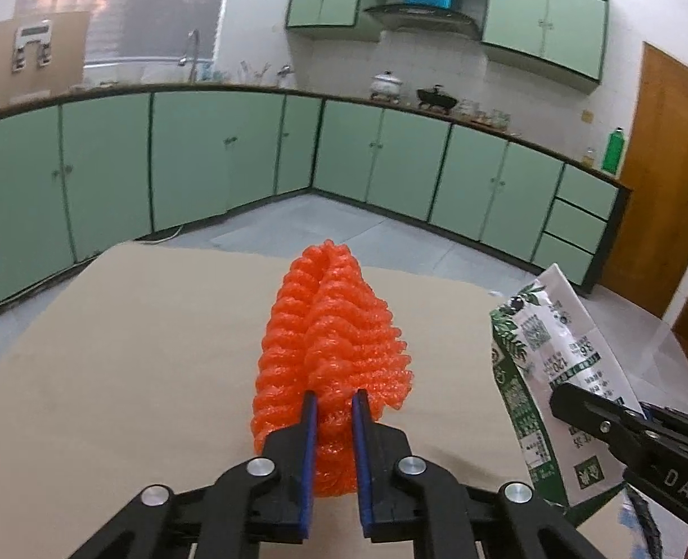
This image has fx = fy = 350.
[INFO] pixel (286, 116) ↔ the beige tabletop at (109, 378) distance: 2.10 meters
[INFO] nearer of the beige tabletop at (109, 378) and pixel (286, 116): The beige tabletop at (109, 378)
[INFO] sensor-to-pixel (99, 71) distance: 1.23 meters
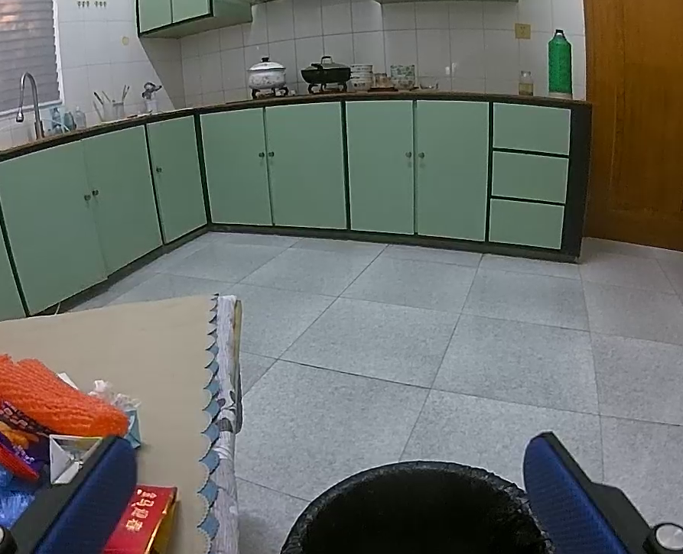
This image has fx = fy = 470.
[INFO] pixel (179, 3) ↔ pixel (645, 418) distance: 3.09 meters
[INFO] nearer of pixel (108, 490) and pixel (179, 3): Pixel (108, 490)
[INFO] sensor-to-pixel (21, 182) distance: 1.58 meters
